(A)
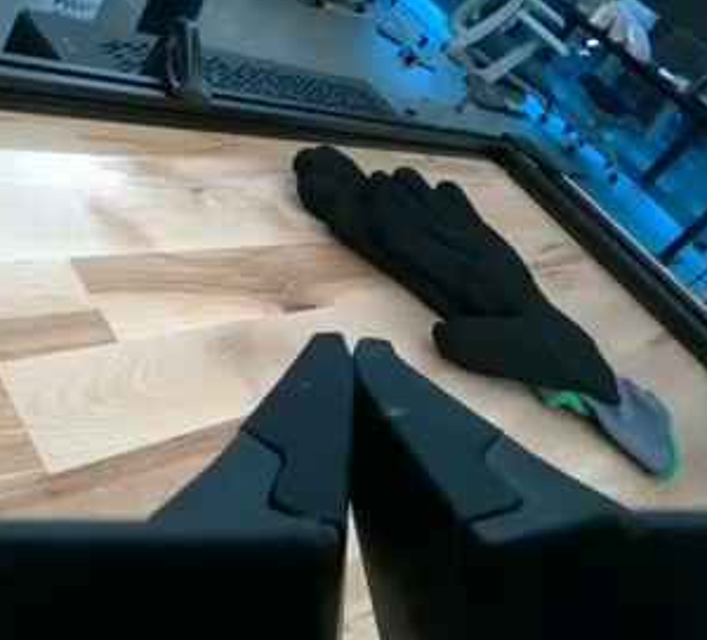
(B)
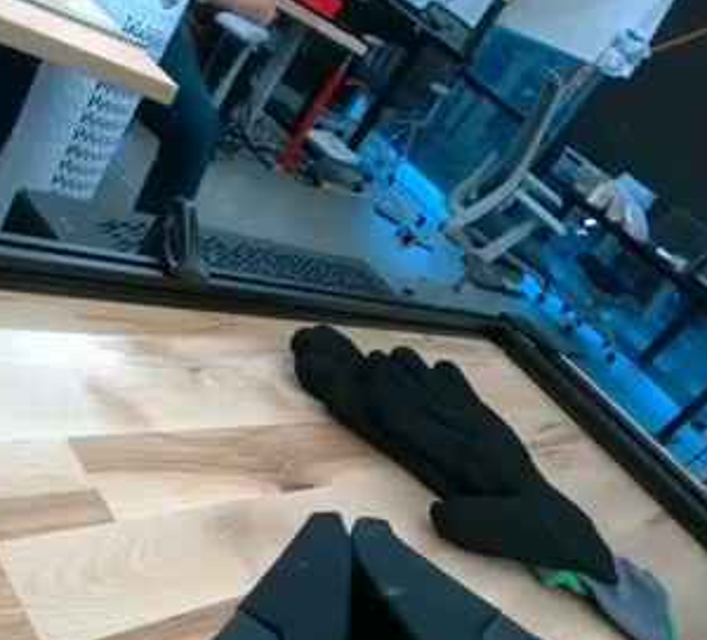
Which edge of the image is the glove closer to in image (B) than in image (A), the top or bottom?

Bottom.

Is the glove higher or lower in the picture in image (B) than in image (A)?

Lower.

